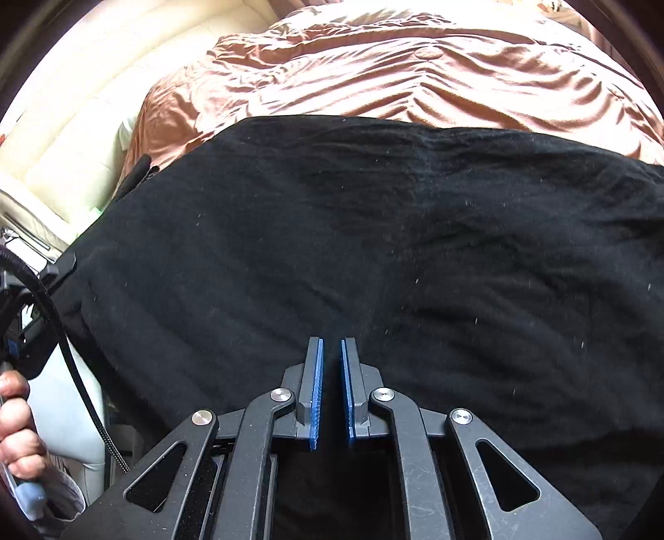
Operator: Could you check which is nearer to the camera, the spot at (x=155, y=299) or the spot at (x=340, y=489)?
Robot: spot at (x=340, y=489)
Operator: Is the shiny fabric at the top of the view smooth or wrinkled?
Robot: It is wrinkled, with many creases.
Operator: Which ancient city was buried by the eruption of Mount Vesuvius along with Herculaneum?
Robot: Pompeii
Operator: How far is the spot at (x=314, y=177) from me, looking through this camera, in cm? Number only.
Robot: 17.7
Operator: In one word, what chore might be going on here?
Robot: Folding
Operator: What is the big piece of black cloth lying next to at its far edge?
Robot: It is next to a shiny pinkish-brown fabric.
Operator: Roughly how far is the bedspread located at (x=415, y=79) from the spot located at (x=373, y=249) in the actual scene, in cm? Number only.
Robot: 34.6
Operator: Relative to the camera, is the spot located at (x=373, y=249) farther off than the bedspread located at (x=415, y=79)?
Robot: No
